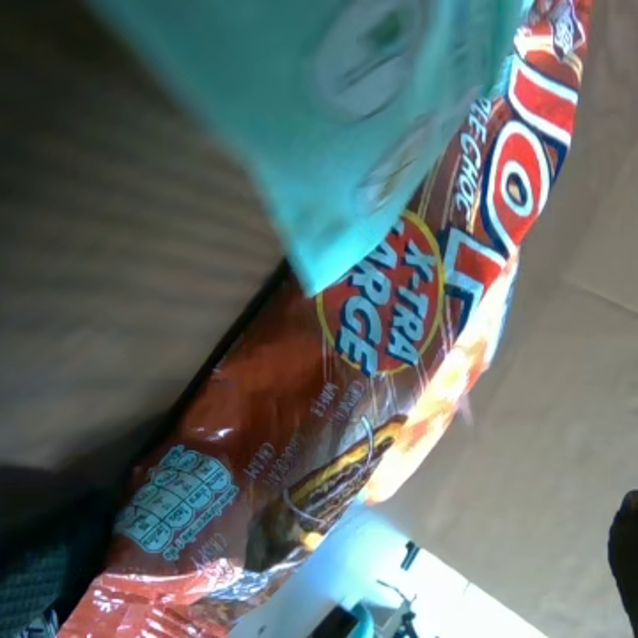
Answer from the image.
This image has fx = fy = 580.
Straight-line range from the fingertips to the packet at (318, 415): 0.019 m.
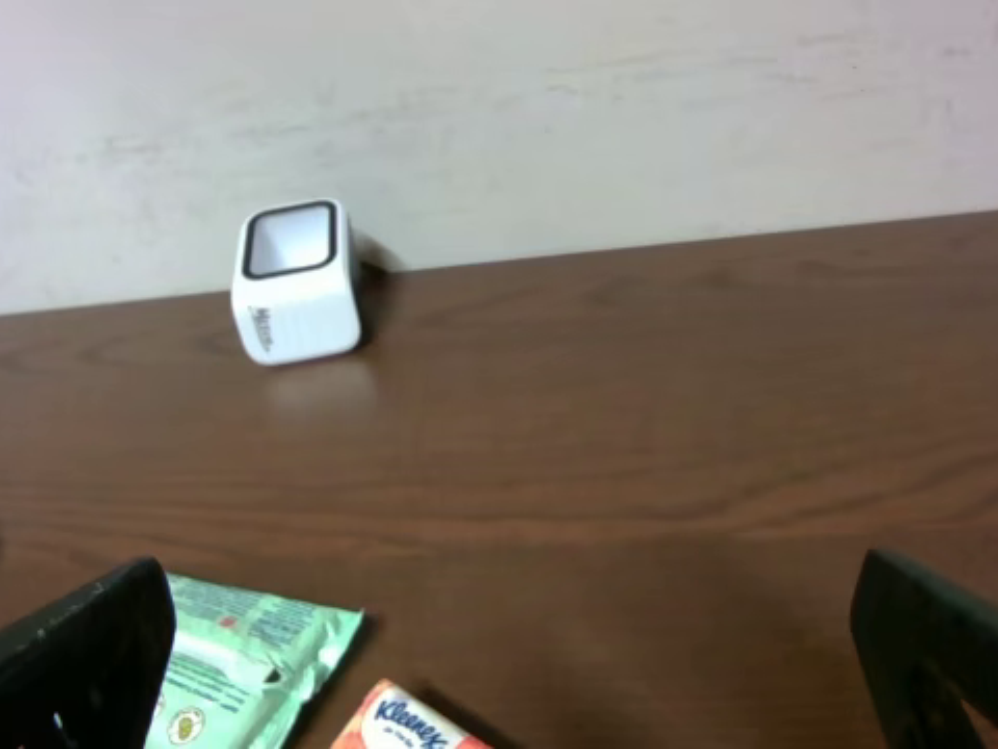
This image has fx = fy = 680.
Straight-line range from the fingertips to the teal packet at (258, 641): 0.201 m.
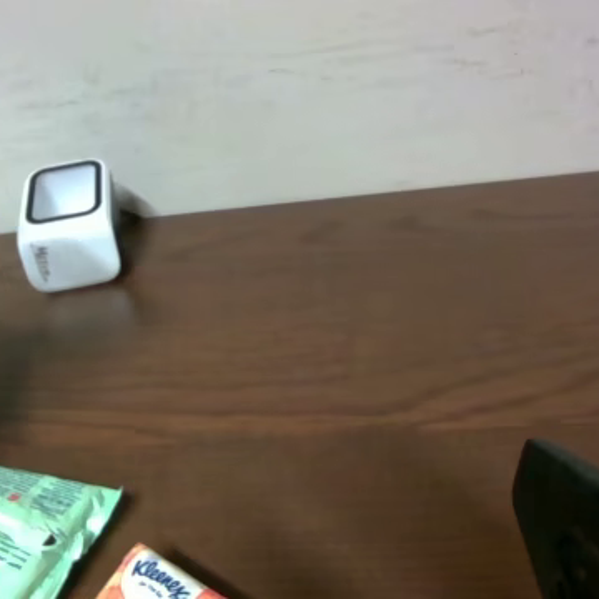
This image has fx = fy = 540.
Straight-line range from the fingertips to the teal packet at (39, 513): 0.208 m.
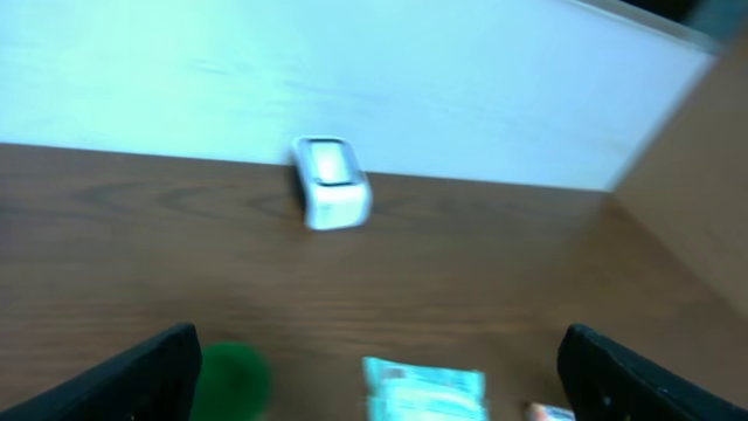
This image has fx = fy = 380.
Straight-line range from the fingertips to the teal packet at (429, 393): 0.323 m.
